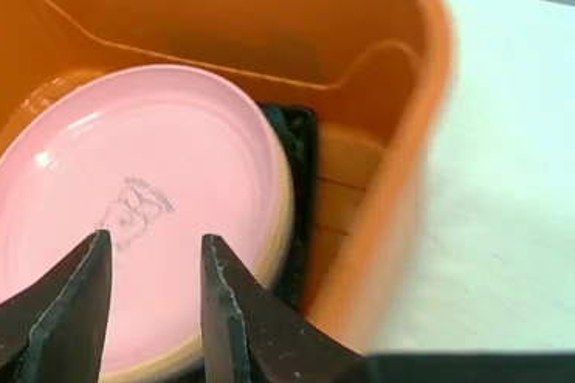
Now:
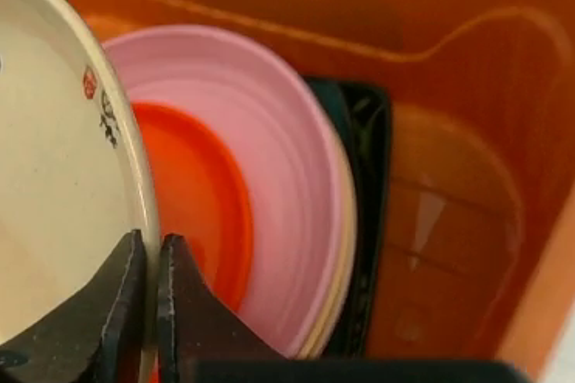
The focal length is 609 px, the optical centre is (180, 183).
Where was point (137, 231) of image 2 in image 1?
moved
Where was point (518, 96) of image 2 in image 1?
[399, 107]
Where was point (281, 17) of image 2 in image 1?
[236, 62]
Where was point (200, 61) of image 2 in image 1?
[176, 90]
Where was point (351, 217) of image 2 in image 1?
[286, 189]
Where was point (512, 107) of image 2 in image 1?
[397, 116]
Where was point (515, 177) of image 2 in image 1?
hidden
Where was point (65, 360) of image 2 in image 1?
on the gripper
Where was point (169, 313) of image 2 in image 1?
on the gripper
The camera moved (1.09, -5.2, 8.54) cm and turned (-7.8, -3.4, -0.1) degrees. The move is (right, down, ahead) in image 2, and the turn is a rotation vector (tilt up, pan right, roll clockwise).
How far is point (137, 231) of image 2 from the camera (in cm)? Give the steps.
In image 1: it moved, so can't triangulate
Depth ≈ 14.0 cm
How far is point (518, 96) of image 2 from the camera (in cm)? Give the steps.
In image 1: (399, 107)
Lens distortion: small
Without the rotation = (399, 107) rotated by (7.8, 3.4, 0.1) degrees = (448, 18)
Parallax in y = 18 − 96 = -78 px
Pixels from centre = 18 − 183 = -165 px
Depth = (focal length × move down − pixels from centre × move ahead) ÷ parallax = (609 × (-5.2) − (-165) × 8.54) ÷ (-78) = (-3166.8 − (-1409.1)) ÷ (-78) = -1757.7 ÷ (-78) = 22.5 cm
